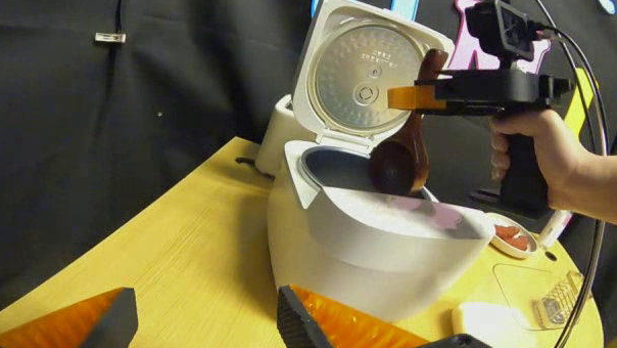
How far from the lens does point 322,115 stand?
0.534 meters

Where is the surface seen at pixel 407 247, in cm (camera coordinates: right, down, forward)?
(9.6, 7.7, 29.2)

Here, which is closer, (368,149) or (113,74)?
(368,149)

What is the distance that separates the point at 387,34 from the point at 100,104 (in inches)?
30.67

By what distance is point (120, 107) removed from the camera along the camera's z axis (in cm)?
79.7

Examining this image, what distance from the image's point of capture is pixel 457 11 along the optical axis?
0.754m

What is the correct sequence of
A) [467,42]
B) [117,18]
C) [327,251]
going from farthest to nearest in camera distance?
[467,42] → [117,18] → [327,251]

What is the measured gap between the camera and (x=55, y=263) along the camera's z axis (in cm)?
78.0

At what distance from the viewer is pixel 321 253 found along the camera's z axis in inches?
11.91

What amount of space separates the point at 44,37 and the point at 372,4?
2.721 feet

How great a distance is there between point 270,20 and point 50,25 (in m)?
0.562

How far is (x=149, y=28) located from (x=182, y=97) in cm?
25.1

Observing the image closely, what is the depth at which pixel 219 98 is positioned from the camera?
2.868 feet

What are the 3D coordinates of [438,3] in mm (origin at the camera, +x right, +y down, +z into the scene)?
(407, -502, 746)

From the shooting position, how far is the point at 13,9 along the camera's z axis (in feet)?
1.190

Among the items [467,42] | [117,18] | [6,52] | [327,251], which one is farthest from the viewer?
[467,42]

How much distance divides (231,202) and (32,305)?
39.5cm

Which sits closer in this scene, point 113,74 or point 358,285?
point 358,285

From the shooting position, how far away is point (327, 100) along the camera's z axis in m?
0.523

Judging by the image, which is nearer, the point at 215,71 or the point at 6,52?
the point at 6,52

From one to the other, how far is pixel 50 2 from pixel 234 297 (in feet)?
2.479

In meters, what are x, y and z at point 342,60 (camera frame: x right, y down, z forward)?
(0.062, -0.196, 0.483)

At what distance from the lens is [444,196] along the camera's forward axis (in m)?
0.948
